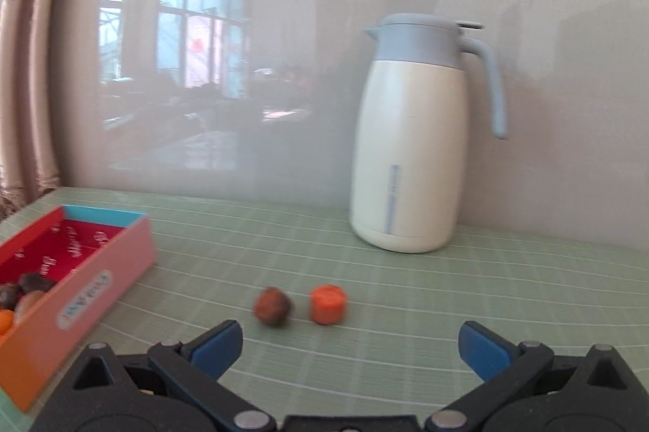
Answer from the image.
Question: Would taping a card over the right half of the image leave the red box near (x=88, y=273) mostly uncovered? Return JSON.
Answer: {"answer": "yes"}

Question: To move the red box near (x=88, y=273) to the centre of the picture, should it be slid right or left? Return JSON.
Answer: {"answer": "right"}

